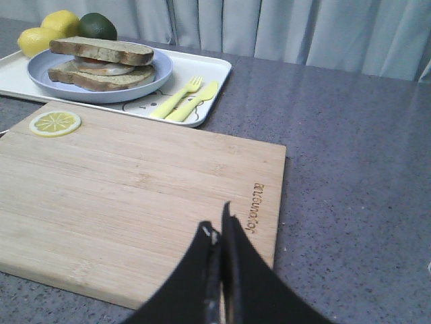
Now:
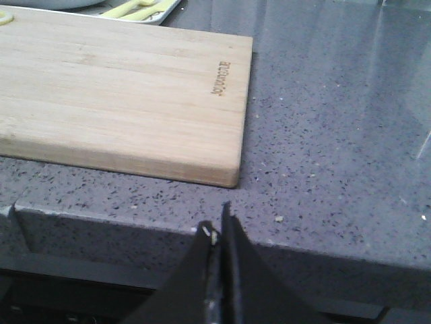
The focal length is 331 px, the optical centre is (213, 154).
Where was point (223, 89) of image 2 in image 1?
[256, 224]
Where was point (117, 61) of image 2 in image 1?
[167, 183]
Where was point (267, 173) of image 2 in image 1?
out of view
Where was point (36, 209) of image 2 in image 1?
out of view
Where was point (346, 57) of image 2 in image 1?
[374, 165]
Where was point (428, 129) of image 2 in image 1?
out of view
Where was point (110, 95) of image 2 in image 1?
[161, 231]
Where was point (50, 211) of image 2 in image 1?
out of view
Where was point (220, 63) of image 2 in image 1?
[255, 186]
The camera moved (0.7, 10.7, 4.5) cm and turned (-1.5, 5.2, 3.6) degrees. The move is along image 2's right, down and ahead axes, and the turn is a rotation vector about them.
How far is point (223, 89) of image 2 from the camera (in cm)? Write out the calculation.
In image 1: (256, 224)
Lens distortion: small
Without the rotation = (256, 224) rotated by (1.5, -5.2, -3.6) degrees = (230, 213)
Disparity in y = 213 − 89 = 124 px
Pixels from centre = 213 − 154 = 59 px
Depth = (focal length × move down − pixels from centre × move ahead) ÷ disparity = (331 × 10.7 − 59 × 4.5) ÷ 124 = (3541.7 − 265.5) ÷ 124 = 3276.2 ÷ 124 = 26.4 cm
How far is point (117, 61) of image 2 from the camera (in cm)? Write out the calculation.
In image 1: (167, 183)
Lens distortion: small
Without the rotation = (167, 183) rotated by (1.5, -5.2, -3.6) degrees = (138, 179)
Disparity in y = 179 − 61 = 118 px
Pixels from centre = 179 − 154 = 25 px
Depth = (focal length × move down − pixels from centre × move ahead) ÷ disparity = (331 × 10.7 − 25 × 4.5) ÷ 118 = (3541.7 − 112.5) ÷ 118 = 3429.2 ÷ 118 = 29.1 cm
